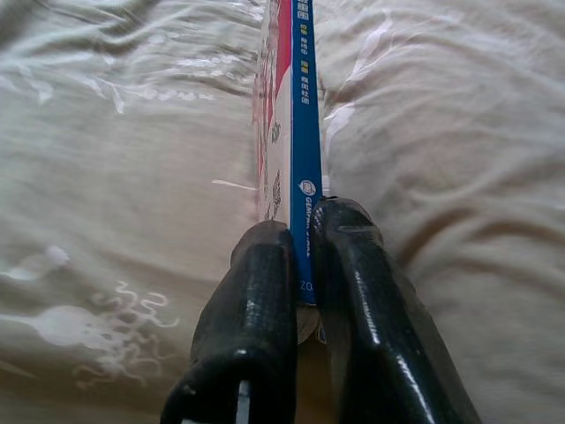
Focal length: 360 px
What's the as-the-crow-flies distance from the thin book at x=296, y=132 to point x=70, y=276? 16.2 cm.
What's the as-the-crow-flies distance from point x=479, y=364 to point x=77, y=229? 22.7 cm.
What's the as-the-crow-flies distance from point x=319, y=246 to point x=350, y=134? 19.4 cm.
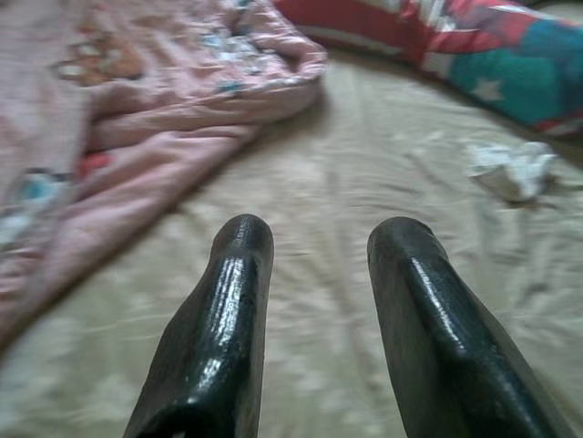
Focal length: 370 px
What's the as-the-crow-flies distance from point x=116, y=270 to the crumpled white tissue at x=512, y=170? 64.4 cm.
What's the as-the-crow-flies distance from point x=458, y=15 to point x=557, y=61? 22.4 cm.
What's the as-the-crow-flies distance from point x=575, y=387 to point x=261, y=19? 87.5 cm.
